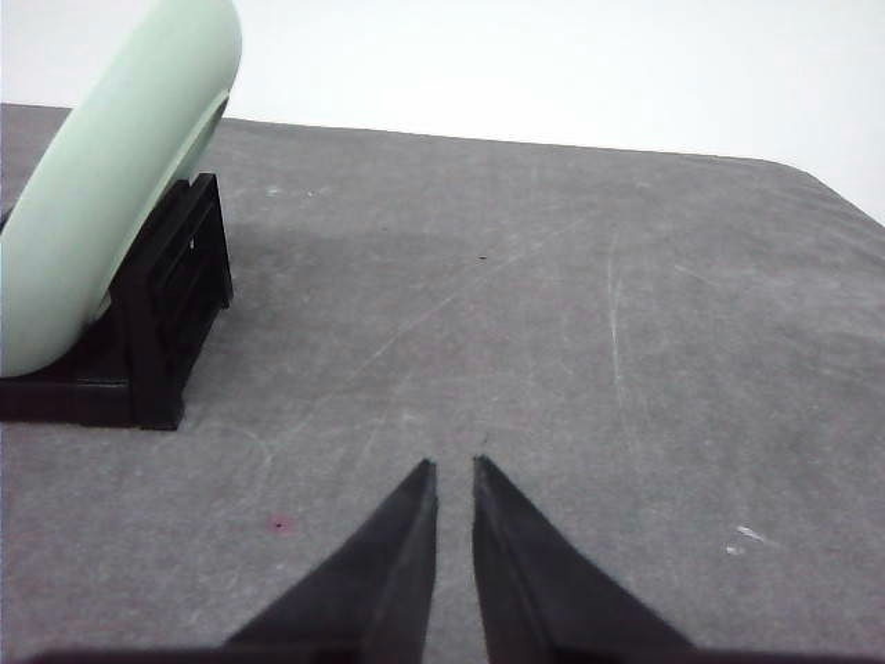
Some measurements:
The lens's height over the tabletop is 207 mm.
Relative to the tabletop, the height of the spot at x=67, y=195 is 123 mm.
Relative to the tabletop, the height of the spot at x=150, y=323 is 57 mm.
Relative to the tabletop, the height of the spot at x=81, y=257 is 99 mm.
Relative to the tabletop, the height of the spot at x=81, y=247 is 104 mm.
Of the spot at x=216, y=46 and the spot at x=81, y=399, the spot at x=81, y=399 is lower.
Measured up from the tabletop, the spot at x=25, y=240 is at 110 mm.
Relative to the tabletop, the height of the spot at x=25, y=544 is 0 mm.
